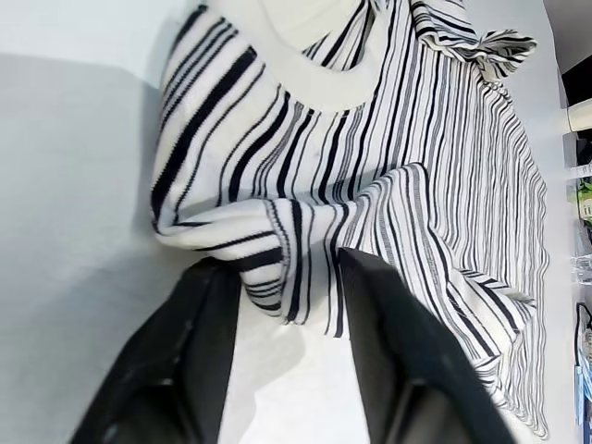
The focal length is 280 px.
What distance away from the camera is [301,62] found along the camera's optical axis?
0.396 ft

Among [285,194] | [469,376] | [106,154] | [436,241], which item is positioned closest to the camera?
[469,376]

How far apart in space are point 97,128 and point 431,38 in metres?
0.231

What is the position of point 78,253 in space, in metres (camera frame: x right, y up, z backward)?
(-0.059, -0.004, -0.077)

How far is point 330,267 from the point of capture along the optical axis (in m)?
0.102

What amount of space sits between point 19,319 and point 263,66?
108mm

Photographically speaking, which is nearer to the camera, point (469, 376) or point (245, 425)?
point (469, 376)

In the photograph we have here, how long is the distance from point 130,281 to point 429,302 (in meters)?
0.153

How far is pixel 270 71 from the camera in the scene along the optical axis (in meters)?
0.109

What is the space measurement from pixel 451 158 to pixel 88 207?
0.238m

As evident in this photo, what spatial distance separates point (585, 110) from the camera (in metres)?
0.762

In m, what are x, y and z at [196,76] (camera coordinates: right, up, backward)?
(-0.030, 0.050, -0.086)

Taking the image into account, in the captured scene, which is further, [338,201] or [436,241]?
[436,241]

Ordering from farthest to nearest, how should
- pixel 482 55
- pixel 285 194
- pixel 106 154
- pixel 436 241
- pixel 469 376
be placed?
pixel 482 55 → pixel 436 241 → pixel 285 194 → pixel 106 154 → pixel 469 376

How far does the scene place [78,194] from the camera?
7.8 cm

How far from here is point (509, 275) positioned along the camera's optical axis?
28.9 centimetres

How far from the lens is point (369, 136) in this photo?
15.2cm

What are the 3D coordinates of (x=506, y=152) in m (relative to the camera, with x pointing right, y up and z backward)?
(0.235, 0.096, -0.310)

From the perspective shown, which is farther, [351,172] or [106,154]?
[351,172]

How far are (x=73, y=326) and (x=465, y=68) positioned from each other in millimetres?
323

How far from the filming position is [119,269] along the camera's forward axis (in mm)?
81

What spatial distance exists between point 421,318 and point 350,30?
154mm

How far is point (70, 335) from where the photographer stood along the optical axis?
75 millimetres
